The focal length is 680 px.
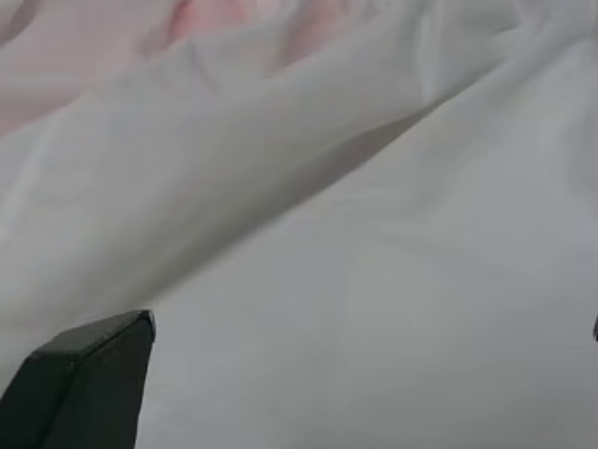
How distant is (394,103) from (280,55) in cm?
4.0

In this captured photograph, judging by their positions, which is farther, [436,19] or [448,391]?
[436,19]

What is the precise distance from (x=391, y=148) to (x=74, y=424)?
137 mm

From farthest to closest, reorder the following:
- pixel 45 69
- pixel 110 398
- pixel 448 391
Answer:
pixel 45 69 → pixel 448 391 → pixel 110 398

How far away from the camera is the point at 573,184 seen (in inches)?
7.25

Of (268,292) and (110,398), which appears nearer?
(110,398)

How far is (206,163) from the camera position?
17.5 cm

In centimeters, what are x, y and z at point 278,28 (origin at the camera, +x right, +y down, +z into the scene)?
(-0.6, -6.1, 21.8)

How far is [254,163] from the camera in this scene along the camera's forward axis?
0.596ft

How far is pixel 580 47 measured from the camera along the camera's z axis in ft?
0.715

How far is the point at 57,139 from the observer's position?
0.174m

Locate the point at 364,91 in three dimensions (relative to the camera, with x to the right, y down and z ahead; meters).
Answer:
(0.019, -0.038, 0.200)

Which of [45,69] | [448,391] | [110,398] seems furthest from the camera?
[45,69]

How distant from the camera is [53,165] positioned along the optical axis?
0.555 feet

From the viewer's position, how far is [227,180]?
0.177m

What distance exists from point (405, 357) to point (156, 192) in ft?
0.238

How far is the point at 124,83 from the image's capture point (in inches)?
7.48

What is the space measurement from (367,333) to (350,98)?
0.074 meters

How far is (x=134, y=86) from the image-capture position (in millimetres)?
189

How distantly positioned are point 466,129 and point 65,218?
112 mm

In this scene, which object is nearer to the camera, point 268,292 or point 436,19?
point 268,292

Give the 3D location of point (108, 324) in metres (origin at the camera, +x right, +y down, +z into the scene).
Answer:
(-0.027, 0.015, 0.097)

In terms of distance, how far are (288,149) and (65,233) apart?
0.063 meters
